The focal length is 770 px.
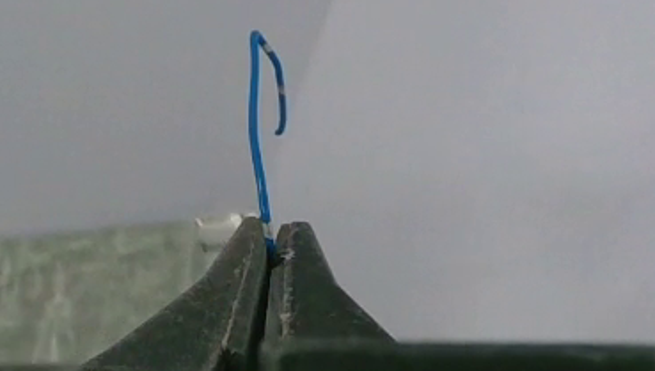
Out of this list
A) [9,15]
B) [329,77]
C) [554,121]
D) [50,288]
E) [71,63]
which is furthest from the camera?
[50,288]

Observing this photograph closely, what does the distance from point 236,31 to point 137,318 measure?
9.39 inches

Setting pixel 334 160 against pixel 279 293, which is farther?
pixel 334 160

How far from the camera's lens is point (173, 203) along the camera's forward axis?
0.663 metres

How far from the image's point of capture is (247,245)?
0.125m

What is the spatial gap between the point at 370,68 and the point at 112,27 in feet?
0.564

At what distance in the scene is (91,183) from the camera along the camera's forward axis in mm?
610

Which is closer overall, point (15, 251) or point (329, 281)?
point (329, 281)

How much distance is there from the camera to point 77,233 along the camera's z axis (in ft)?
2.093

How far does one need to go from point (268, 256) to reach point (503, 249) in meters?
0.294

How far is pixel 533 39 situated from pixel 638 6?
6.2 centimetres

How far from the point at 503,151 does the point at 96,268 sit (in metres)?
0.370

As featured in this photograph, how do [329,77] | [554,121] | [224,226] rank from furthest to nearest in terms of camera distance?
[224,226] → [329,77] → [554,121]

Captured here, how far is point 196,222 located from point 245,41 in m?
0.197

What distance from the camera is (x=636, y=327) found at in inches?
12.72

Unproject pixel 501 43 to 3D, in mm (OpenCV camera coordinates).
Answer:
(86, -71, 383)

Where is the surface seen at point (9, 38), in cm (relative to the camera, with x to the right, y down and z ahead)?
(-20.3, -9.4, 47.9)

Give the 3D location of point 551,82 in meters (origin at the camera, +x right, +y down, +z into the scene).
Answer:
(0.102, -0.048, 0.355)

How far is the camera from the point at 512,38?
37.6 cm

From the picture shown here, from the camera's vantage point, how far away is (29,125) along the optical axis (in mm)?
541

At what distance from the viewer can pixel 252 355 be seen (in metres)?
0.080

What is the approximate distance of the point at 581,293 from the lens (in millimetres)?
350

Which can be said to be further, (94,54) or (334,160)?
(334,160)
